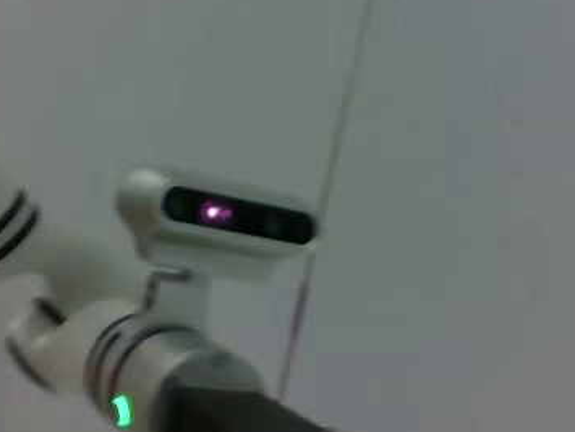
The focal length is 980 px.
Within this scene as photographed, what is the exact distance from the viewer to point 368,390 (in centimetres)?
82.5

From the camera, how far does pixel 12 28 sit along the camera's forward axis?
77.8cm

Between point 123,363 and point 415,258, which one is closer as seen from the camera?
point 123,363

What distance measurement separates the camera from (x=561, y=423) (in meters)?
0.839

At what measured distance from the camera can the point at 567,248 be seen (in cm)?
82.4

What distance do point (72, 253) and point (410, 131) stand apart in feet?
1.220

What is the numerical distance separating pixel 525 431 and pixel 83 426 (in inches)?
14.48

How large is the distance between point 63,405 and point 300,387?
19.5 centimetres

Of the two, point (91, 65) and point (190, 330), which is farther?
point (91, 65)

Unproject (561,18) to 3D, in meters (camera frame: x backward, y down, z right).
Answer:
(-0.804, -0.162, 0.224)

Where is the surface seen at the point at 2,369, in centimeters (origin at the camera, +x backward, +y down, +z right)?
(-80.8, 12.5, -23.3)

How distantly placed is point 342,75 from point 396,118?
0.057m

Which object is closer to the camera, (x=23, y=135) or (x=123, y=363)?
(x=123, y=363)

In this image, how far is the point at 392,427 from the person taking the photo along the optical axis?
0.830m

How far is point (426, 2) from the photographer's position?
795 millimetres

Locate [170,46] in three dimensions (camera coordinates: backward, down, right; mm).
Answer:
(-785, -137, -94)

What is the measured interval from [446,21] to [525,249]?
20.0cm

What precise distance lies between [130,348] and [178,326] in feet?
0.091

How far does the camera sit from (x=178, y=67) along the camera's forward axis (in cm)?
78.7

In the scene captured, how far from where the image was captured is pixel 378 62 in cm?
79.6

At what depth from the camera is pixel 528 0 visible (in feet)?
2.626
